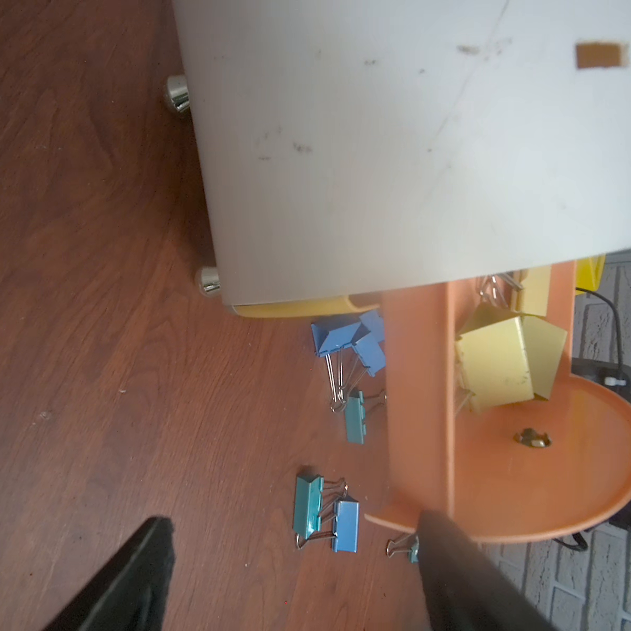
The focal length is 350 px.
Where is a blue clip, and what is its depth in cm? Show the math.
Position in the image: (346, 507)
Edge pixels: (344, 551), (347, 496)
Apparent span = √((347 - 344)² + (551 - 496)²) = 55 px
Real span ≈ 5.8 cm
Distance from the camera = focal length · real span / apparent span = 350 · 5.8 / 55 = 36.9 cm
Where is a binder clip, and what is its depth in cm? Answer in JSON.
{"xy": [406, 544], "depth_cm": 48.9}
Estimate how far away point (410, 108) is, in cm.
11.2
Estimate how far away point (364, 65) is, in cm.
11.5
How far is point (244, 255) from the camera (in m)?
0.170
